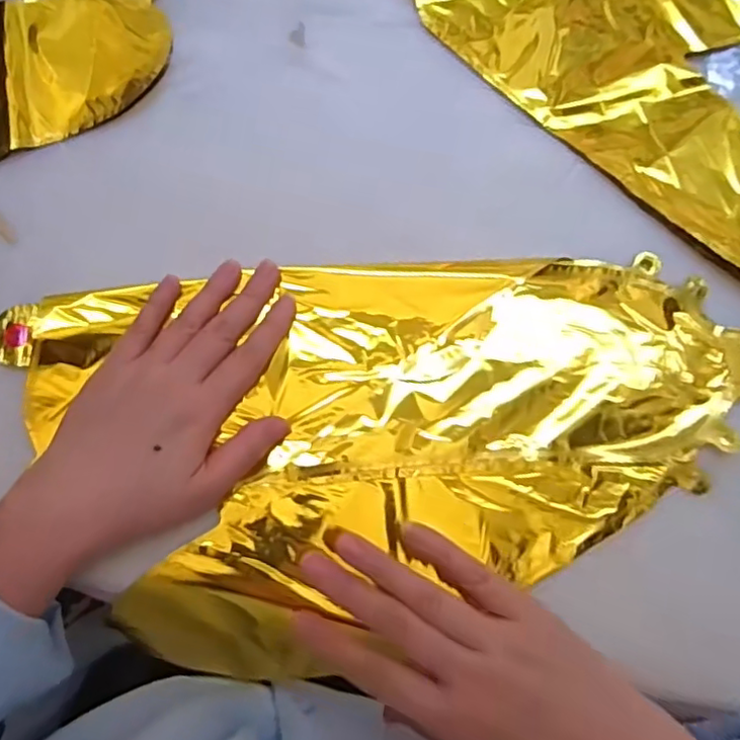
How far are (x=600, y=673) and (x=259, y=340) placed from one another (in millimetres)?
234

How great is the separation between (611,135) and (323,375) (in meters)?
0.253

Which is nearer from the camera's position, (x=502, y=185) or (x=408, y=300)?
(x=408, y=300)

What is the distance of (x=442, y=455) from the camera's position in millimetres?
370

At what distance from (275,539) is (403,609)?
0.079 meters

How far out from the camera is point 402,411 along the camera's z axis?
369 mm

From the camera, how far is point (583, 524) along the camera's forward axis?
0.373 m

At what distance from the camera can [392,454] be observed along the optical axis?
363 mm

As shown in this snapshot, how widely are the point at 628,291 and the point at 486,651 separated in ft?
0.739

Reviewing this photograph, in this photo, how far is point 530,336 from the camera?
392 mm

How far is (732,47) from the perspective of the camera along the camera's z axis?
17.77 inches

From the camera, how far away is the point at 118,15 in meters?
0.387

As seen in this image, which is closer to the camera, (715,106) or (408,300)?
(408,300)

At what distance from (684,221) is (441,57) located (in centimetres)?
19.0

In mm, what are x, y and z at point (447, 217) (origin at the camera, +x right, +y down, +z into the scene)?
(53, -112, 452)

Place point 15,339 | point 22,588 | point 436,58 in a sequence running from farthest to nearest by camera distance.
point 436,58 → point 15,339 → point 22,588

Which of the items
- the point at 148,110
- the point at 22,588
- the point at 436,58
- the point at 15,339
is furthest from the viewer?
the point at 436,58

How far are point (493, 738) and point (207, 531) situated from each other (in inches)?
6.56

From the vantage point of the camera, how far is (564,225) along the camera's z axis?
43.5cm

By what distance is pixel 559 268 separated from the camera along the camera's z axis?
1.313 ft

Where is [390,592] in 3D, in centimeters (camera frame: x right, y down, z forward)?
(0.7, 10.6, 31.2)

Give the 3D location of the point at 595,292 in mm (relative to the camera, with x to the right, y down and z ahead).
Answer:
(134, -50, 402)
